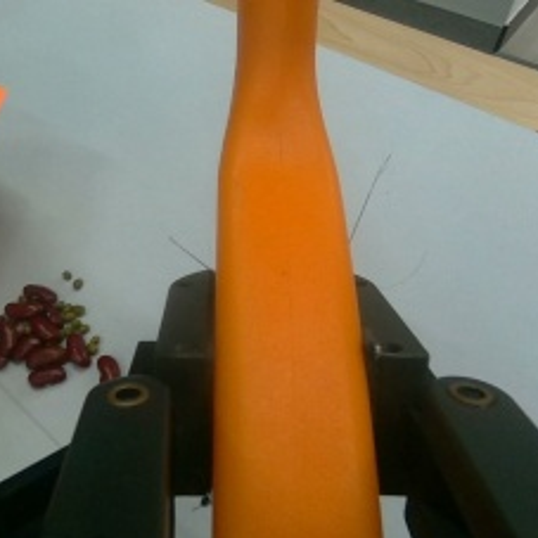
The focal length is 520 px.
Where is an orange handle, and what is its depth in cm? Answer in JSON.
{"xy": [295, 470], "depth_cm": 6.9}
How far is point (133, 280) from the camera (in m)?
0.24
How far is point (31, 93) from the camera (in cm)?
33.3
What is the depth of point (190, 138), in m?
0.30
